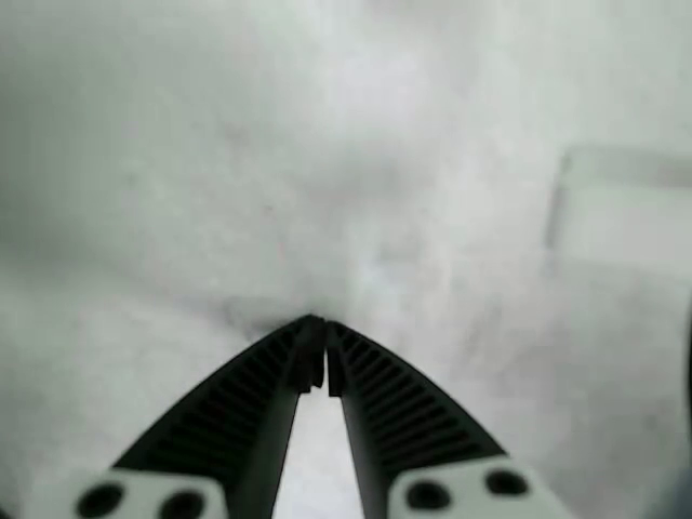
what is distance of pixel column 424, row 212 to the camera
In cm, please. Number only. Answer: 15.6
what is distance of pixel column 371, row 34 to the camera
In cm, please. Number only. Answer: 13.3
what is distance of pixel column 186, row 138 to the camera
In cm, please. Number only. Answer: 14.7
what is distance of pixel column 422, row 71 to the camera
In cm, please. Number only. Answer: 13.7
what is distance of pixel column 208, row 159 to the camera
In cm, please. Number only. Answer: 15.0
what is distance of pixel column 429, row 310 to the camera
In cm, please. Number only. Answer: 17.3
